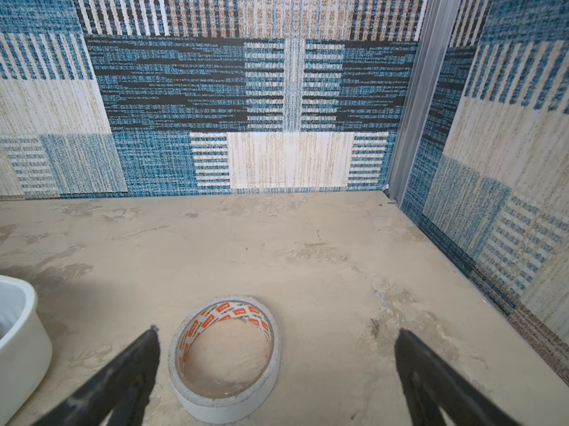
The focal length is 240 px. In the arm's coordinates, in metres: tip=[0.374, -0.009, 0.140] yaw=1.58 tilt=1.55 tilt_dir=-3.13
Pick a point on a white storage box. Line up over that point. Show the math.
White storage box: pixel (1, 314)
Going straight down, the gripper lands: below the picture
Error right in the picture ≈ -0.252 m
Error up in the picture ≈ 0.088 m
Picture right, in the arm's axes = (cos(yaw), sin(yaw)) = (cos(1.58), sin(1.58)) = (-0.009, 1.000)
Picture up, in the arm's axes = (-sin(yaw), cos(yaw)) = (-1.000, -0.009)
Move = error right · picture right + error up · picture up = -0.252 · (-0.009, 1.000) + 0.088 · (-1.000, -0.009) = (-0.086, -0.253) m
Goal = tip + move = (0.374, -0.009) + (-0.086, -0.253) = (0.288, -0.262) m
Length of the move = √((-0.086)² + (-0.253)²) = 0.267 m
Lined up before moving (within 0.02 m)? 0.267 ≥ 0.02, so no
